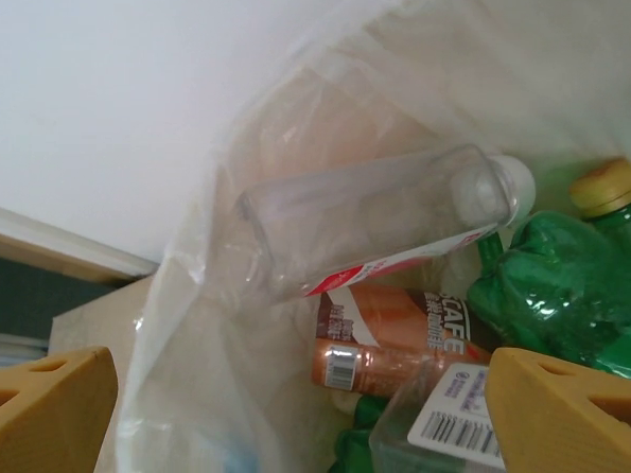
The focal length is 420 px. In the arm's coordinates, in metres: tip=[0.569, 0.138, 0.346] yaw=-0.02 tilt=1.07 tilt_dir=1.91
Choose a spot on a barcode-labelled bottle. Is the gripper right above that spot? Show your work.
Barcode-labelled bottle: pixel (443, 416)
Spot straight below the gripper: (425, 397)
Error right in the image ≈ 0.007 m
Error up in the image ≈ -0.007 m
Image right, in the arm's axes = (cos(yaw), sin(yaw)) = (cos(-0.02), sin(-0.02)) = (1.000, -0.020)
Image up, in the arm's axes = (-sin(yaw), cos(yaw)) = (0.020, 1.000)
Move = error right × image right + error up × image up = 0.007 × (1.000, -0.020) + (-0.007) × (0.020, 1.000) = (0.007, -0.007) m
Target = tip + move = (0.569, 0.138) + (0.007, -0.007) = (0.576, 0.131) m
Length of the move = √(0.007² + (-0.007)²) = 0.010 m
Lined up (within 0.02 m)? 0.010 < 0.02, so yes
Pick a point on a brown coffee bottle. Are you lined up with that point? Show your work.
Brown coffee bottle: pixel (385, 352)
Spot straight below the gripper: (425, 397)
Error right in the image ≈ -0.024 m
Error up in the image ≈ 0.023 m
Image right, in the arm's axes = (cos(yaw), sin(yaw)) = (cos(-0.02), sin(-0.02)) = (1.000, -0.020)
Image up, in the arm's axes = (-sin(yaw), cos(yaw)) = (0.020, 1.000)
Move = error right × image right + error up × image up = -0.024 × (1.000, -0.020) + 0.023 × (0.020, 1.000) = (-0.024, 0.023) m
Target = tip + move = (0.569, 0.138) + (-0.024, 0.023) = (0.545, 0.161) m
Length of the move = √((-0.024)² + 0.023²) = 0.033 m
Lined up (within 0.02 m)? 0.033 ≥ 0.02, so no
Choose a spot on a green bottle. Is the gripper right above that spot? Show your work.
Green bottle: pixel (555, 283)
Spot straight below the gripper: (425, 397)
Error right in the image ≈ 0.052 m
Error up in the image ≈ 0.043 m
Image right, in the arm's axes = (cos(yaw), sin(yaw)) = (cos(-0.02), sin(-0.02)) = (1.000, -0.020)
Image up, in the arm's axes = (-sin(yaw), cos(yaw)) = (0.020, 1.000)
Move = error right × image right + error up × image up = 0.052 × (1.000, -0.020) + 0.043 × (0.020, 1.000) = (0.053, 0.042) m
Target = tip + move = (0.569, 0.138) + (0.053, 0.042) = (0.622, 0.180) m
Length of the move = √(0.053² + 0.042²) = 0.068 m
Lined up (within 0.02 m)? 0.068 ≥ 0.02, so no
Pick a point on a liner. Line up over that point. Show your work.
Liner: pixel (205, 315)
Spot straight below the gripper: (425, 397)
Error right in the image ≈ -0.078 m
Error up in the image ≈ 0.033 m
Image right, in the arm's axes = (cos(yaw), sin(yaw)) = (cos(-0.02), sin(-0.02)) = (1.000, -0.020)
Image up, in the arm's axes = (-sin(yaw), cos(yaw)) = (0.020, 1.000)
Move = error right × image right + error up × image up = -0.078 × (1.000, -0.020) + 0.033 × (0.020, 1.000) = (-0.077, 0.035) m
Target = tip + move = (0.569, 0.138) + (-0.077, 0.035) = (0.492, 0.173) m
Length of the move = √((-0.077)² + 0.035²) = 0.085 m
Lined up before the move (within 0.02 m)? 0.085 ≥ 0.02, so no
